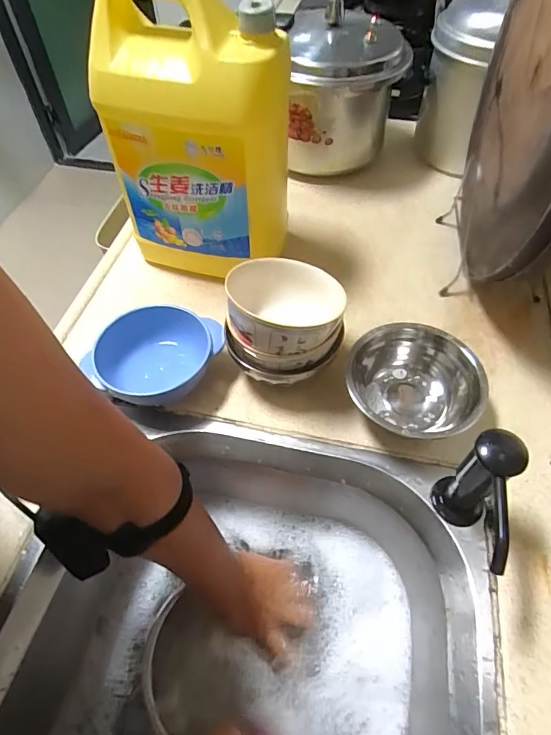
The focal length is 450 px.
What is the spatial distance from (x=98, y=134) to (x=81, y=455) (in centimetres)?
223.7

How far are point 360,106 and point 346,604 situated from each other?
622 millimetres

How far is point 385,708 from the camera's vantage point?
0.431 m

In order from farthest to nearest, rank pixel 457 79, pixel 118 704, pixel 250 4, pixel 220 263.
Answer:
pixel 457 79 > pixel 220 263 > pixel 118 704 > pixel 250 4

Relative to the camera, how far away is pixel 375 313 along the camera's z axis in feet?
1.817

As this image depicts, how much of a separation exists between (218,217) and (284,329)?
0.190 m

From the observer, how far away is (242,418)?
18.66 inches

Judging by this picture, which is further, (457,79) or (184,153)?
(457,79)

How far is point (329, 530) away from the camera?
52.3 cm

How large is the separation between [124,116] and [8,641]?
0.487m

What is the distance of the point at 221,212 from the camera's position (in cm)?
50.0

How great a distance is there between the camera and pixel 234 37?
42.2 centimetres

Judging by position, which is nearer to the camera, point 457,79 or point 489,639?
point 489,639

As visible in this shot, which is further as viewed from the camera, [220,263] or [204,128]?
[220,263]

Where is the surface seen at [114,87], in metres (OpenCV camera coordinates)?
(-0.155, -0.270, 0.438)

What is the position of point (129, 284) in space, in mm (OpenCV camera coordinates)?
(-191, -109, 594)

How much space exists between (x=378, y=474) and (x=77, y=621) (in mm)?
348

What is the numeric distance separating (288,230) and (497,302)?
292 millimetres

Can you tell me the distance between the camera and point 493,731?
0.325 metres

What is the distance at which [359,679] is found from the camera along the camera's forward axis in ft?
1.453

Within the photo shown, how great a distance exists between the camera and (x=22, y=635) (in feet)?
1.241

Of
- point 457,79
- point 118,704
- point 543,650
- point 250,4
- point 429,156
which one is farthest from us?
point 429,156

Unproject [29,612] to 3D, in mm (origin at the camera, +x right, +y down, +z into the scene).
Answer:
(-210, 209, 387)
